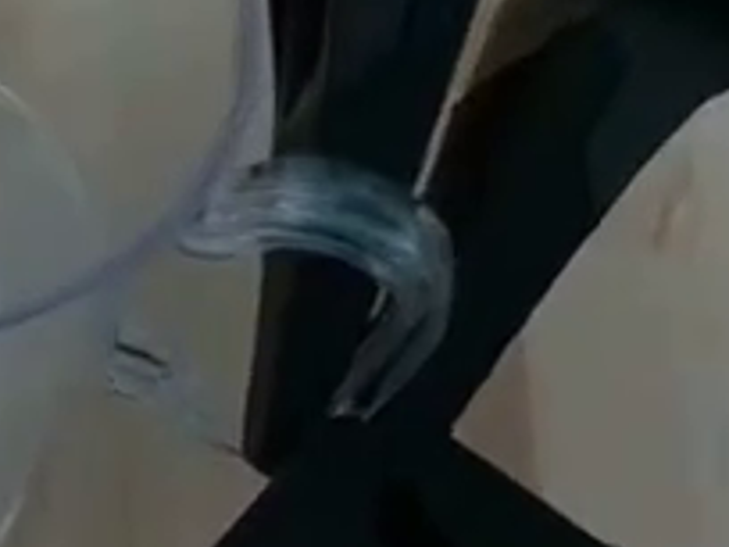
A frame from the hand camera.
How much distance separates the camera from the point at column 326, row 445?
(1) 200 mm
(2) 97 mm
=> (2) 97 mm
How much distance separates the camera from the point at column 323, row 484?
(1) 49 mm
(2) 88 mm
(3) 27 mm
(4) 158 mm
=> (2) 88 mm
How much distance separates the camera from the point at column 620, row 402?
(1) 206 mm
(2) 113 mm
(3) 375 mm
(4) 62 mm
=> (1) 206 mm
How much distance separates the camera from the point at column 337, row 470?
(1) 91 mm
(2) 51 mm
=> (1) 91 mm
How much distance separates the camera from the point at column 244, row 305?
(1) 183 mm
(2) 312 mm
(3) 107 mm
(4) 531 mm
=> (1) 183 mm
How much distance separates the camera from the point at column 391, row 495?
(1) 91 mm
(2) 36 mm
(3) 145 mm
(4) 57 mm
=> (1) 91 mm
